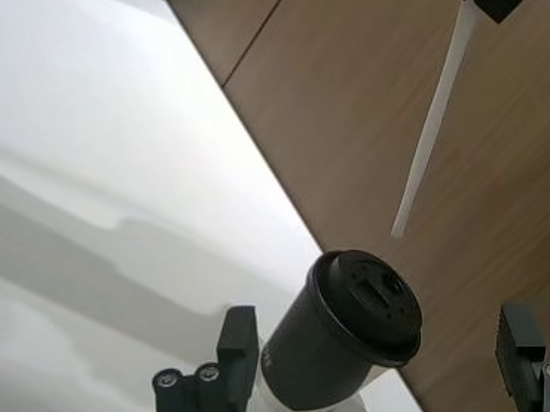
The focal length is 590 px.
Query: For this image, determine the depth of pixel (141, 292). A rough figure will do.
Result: Close to 42 centimeters.
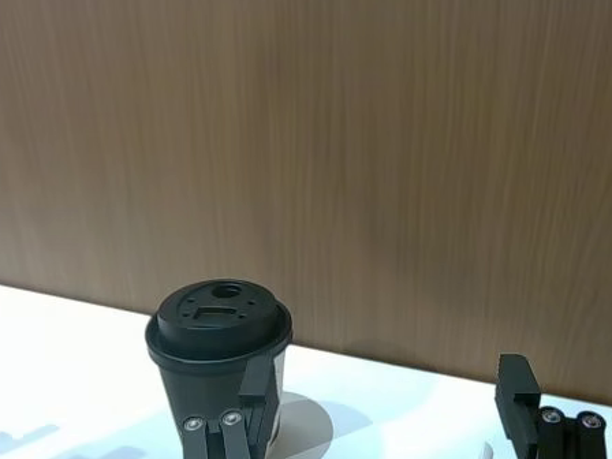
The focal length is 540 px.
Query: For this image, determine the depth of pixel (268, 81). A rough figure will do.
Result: Close to 42 centimeters.
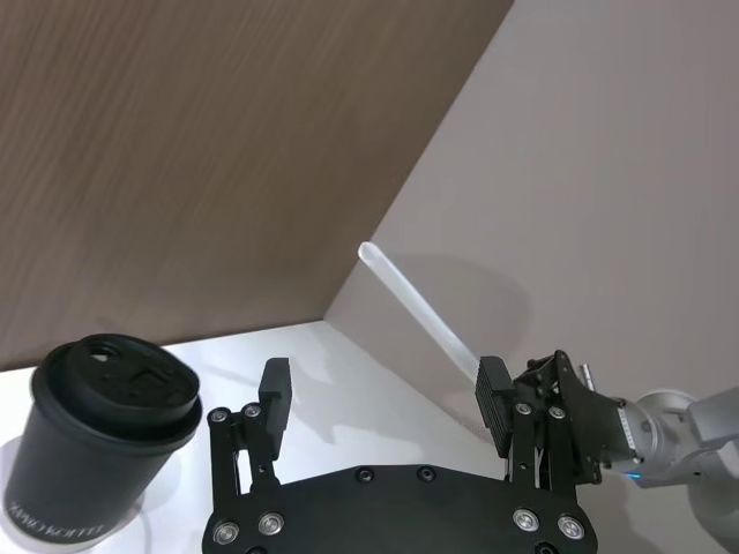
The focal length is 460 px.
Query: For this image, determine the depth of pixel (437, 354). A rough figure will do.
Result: Close to 80 centimeters.
